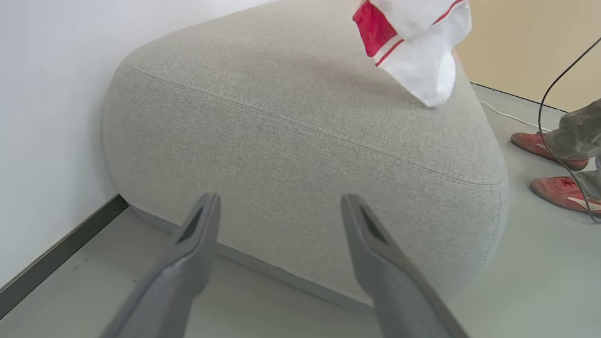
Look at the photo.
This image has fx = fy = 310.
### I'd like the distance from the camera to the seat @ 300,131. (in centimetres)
Close to 33.9 cm.

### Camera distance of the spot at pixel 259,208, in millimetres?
Its depth is about 382 mm.

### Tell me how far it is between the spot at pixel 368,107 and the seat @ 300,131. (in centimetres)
I get 8.6 cm.

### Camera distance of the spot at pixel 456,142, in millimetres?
That's 347 mm.

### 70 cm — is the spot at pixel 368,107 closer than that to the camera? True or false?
true

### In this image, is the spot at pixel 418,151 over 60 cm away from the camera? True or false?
false

